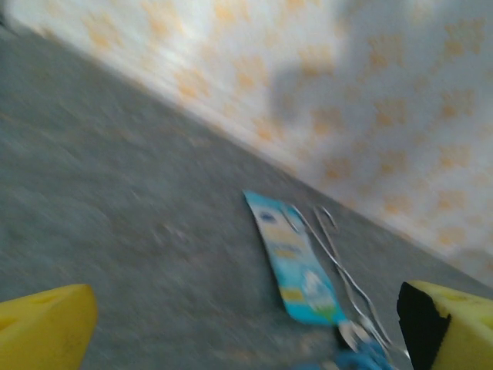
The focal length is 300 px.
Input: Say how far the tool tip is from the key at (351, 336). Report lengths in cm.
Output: 28.2
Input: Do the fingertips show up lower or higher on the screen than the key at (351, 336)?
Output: higher
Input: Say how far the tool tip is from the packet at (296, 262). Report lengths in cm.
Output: 25.8
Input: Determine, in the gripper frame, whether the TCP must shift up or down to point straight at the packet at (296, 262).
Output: down
